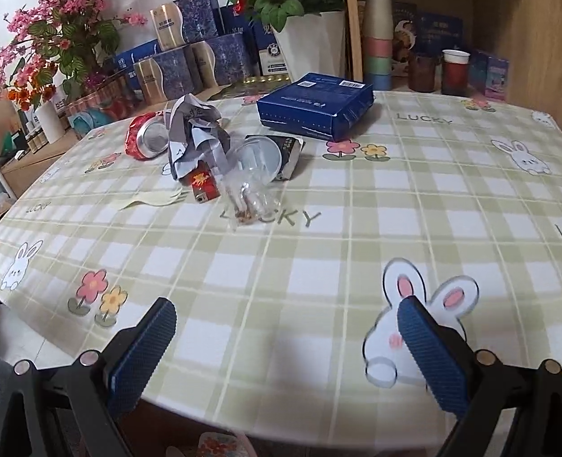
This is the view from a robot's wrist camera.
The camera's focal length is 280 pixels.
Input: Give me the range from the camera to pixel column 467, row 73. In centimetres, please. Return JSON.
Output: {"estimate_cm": 44.9}
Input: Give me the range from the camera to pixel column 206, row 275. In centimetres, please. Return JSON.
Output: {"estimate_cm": 20.9}
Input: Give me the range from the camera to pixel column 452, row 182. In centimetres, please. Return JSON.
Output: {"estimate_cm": 24.6}
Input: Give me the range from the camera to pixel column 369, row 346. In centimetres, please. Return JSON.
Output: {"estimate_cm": 15.0}
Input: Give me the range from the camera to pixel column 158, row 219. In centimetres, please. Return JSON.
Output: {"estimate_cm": 27.1}
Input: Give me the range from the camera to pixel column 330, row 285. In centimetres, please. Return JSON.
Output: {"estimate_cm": 18.7}
